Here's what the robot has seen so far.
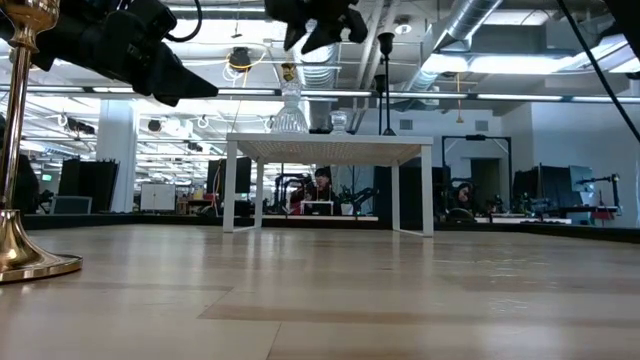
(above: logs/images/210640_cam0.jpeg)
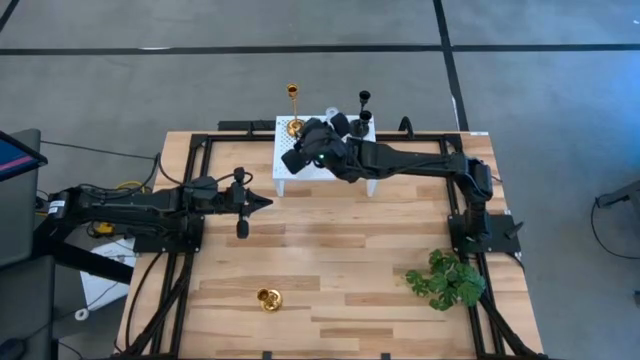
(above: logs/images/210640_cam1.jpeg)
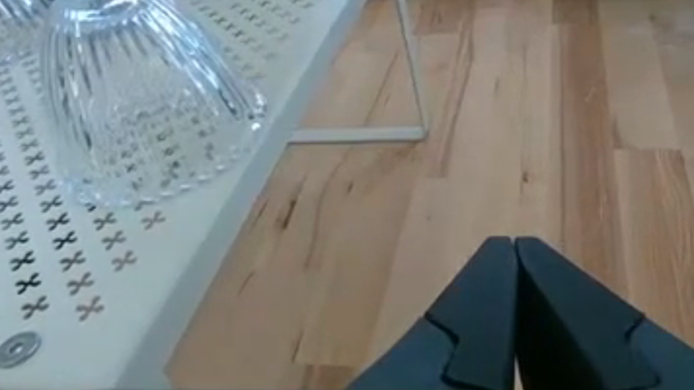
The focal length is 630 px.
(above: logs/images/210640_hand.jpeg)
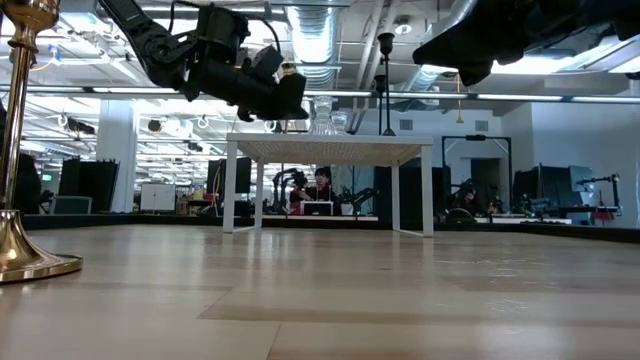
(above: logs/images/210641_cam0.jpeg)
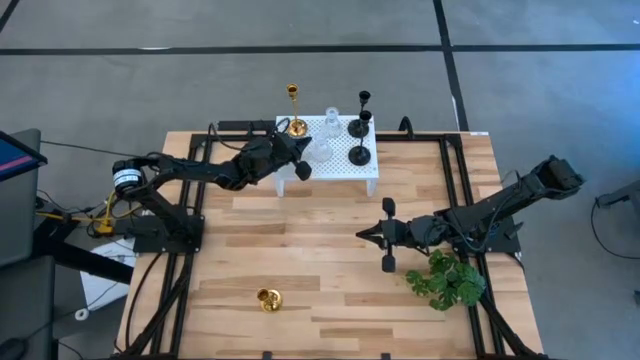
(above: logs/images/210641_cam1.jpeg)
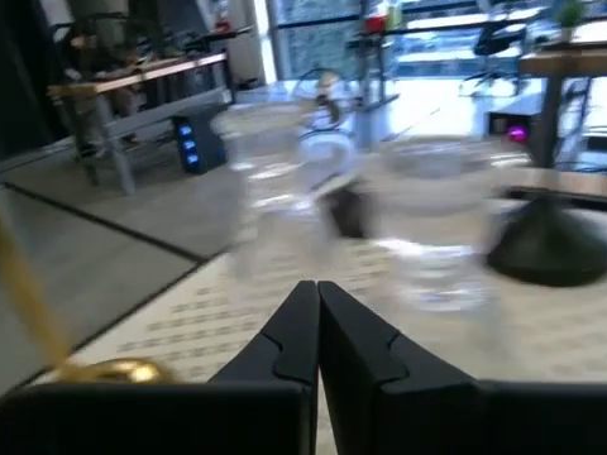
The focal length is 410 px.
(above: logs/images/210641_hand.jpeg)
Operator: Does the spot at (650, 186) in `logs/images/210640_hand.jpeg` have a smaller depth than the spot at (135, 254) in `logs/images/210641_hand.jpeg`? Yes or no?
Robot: Yes.
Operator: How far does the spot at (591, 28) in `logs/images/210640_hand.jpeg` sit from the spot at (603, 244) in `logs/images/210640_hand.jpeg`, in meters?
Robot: Roughly 0.284 metres.
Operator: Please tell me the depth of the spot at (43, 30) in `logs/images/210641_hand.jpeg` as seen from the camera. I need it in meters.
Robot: Roughly 3.660 metres.
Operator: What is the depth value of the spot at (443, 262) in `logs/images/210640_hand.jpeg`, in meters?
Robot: Roughly 0.378 metres.
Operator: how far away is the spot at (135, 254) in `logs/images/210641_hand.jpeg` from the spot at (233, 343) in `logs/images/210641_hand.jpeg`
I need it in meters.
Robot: Roughly 2.413 metres.
